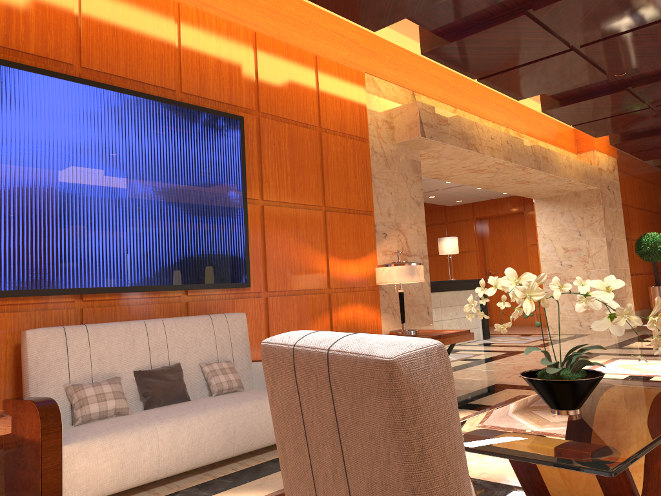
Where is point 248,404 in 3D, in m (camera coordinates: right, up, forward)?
(-0.54, -1.17, 3.73)

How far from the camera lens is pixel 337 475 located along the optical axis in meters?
1.03

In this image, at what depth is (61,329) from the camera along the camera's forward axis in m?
3.40

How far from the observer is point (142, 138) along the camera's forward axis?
4.16 metres

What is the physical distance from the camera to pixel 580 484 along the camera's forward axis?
2187 millimetres

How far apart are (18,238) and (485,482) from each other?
3.02 m

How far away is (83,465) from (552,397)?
2296 mm

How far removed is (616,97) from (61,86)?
6.42 metres

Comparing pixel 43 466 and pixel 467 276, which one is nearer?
pixel 43 466

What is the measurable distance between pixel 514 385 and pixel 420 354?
543 centimetres

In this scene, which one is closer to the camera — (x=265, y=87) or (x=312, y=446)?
(x=312, y=446)

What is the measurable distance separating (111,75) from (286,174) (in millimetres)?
1752

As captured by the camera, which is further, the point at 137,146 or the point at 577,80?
the point at 577,80

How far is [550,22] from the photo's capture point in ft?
16.4

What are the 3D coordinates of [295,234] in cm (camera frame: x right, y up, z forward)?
(-32, -8, 525)

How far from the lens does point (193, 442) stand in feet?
11.1

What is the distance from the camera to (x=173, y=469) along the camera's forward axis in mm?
3267

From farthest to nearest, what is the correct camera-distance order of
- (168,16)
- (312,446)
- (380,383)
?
(168,16), (312,446), (380,383)

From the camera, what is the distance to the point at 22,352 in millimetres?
3259

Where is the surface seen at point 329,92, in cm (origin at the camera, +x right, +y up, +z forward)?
(-1, 136, 586)

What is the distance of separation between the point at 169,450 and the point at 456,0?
397cm

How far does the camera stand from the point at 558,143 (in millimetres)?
10603

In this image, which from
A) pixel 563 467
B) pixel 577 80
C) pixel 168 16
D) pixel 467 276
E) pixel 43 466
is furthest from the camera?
pixel 467 276
